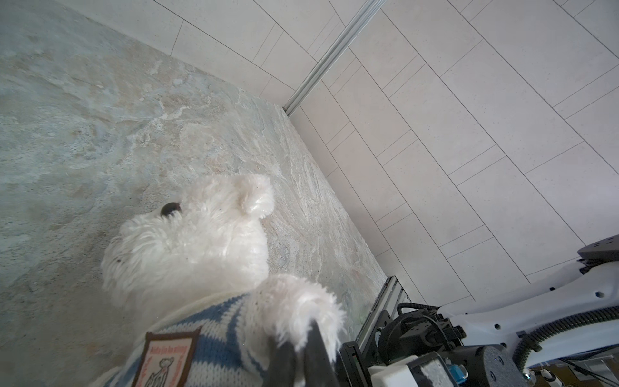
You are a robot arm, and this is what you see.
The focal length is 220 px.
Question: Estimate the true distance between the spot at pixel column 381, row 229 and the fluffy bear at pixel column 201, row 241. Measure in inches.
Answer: About 28in, straight-line.

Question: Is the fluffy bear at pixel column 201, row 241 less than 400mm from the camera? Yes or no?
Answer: yes

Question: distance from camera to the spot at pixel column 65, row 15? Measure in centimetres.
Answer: Roughly 35cm.

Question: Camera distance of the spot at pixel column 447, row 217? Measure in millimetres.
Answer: 655mm or so.

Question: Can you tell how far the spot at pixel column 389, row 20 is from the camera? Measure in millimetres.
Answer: Its depth is about 688mm.

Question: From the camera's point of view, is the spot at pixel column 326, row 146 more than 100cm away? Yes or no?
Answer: no

